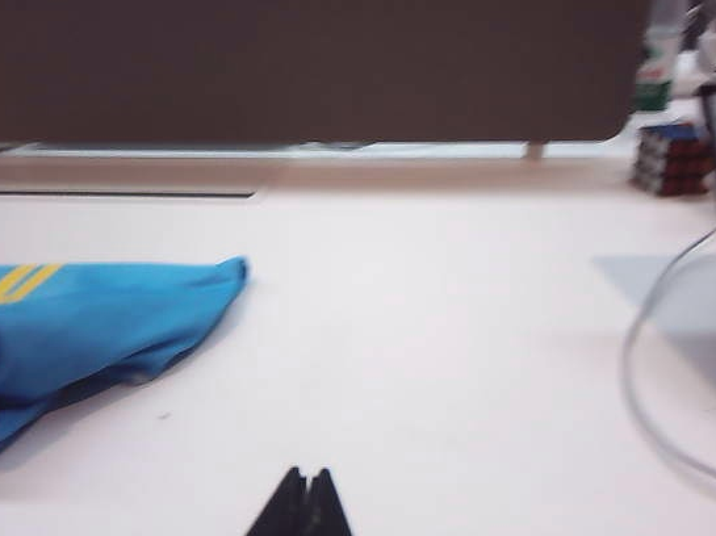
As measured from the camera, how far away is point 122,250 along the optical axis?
55.8cm

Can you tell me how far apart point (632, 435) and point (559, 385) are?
5.2 centimetres

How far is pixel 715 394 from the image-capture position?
35.7 cm

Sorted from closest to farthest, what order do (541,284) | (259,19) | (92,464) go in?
1. (92,464)
2. (541,284)
3. (259,19)

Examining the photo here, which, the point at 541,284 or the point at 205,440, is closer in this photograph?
the point at 205,440

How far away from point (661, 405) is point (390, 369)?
162mm

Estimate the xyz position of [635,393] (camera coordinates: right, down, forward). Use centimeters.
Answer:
(16.7, 7.6, 36.0)

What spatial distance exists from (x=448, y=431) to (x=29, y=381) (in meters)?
0.235

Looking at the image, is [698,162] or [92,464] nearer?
[92,464]

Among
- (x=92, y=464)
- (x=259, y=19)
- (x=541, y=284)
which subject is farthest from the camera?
(x=259, y=19)

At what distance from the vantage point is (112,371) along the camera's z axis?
1.260 ft

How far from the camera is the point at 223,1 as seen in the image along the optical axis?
654 mm

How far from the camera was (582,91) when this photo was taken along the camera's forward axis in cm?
65.9

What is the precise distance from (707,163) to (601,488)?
1.493 ft

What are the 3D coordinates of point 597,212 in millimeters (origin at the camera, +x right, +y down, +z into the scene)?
(243, -57, 603)

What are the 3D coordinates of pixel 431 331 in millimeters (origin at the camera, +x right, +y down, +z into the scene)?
(52, 45, 425)

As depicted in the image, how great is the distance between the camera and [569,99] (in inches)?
26.21

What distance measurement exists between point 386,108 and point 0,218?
17.04 inches

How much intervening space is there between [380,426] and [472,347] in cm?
9.9

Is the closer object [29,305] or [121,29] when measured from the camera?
[29,305]

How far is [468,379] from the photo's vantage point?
377 mm

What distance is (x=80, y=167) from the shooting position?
0.782m

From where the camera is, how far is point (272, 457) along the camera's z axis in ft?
1.059
